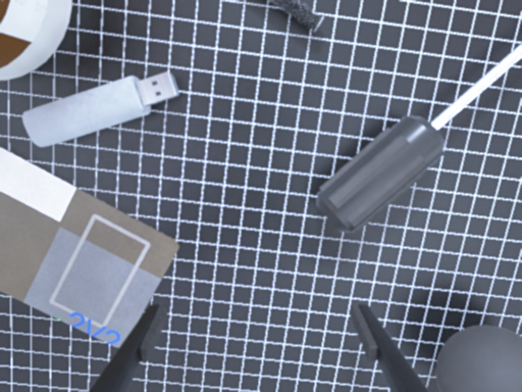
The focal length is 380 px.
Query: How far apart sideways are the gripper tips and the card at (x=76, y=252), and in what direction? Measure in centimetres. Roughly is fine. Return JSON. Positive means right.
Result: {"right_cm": -7}
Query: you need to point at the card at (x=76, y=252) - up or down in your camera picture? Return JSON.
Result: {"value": "up"}
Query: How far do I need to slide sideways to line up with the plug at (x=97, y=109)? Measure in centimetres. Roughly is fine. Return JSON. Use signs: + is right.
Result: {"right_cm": -5}
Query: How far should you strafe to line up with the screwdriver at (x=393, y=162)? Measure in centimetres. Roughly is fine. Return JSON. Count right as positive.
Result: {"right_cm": 4}
